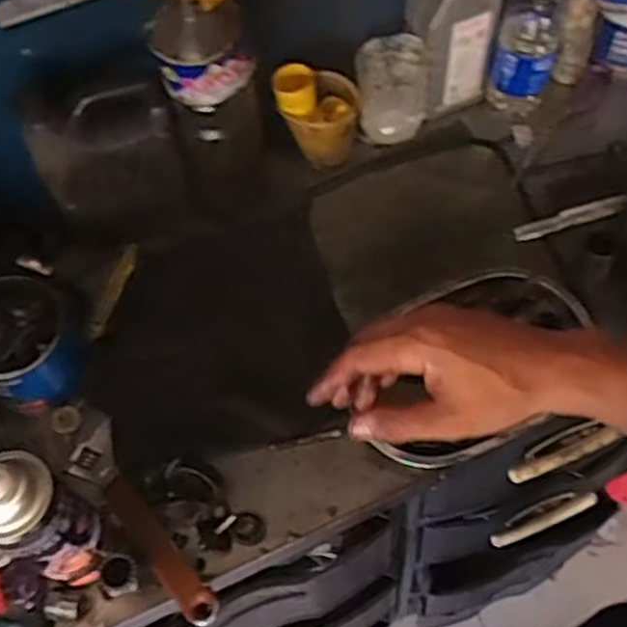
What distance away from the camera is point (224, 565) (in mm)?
636

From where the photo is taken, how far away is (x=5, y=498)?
502mm

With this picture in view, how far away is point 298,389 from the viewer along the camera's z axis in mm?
709

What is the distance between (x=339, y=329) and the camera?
73.6 cm

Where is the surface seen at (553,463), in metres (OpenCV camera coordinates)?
(0.237, 0.150, 0.758)

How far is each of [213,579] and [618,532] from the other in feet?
3.491

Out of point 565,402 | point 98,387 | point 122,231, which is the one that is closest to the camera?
point 565,402

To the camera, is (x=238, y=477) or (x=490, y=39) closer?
(x=238, y=477)

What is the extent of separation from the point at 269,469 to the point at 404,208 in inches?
11.55

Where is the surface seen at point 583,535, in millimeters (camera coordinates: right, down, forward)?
(380, 316, 1071)

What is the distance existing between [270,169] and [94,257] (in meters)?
0.210

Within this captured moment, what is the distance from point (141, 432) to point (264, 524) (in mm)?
146

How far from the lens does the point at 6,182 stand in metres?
0.758

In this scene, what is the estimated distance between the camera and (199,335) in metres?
0.737

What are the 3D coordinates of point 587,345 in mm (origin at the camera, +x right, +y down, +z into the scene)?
(166, 21, 468)

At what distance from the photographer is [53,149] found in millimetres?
688

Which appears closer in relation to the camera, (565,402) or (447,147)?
(565,402)

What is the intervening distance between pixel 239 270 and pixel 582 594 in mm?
991

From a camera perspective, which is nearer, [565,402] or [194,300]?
[565,402]

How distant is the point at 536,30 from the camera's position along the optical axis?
794mm

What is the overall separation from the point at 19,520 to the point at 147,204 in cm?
35.3

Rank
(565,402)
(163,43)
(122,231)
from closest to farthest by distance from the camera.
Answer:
(565,402) < (163,43) < (122,231)

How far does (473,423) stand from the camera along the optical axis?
1.505ft
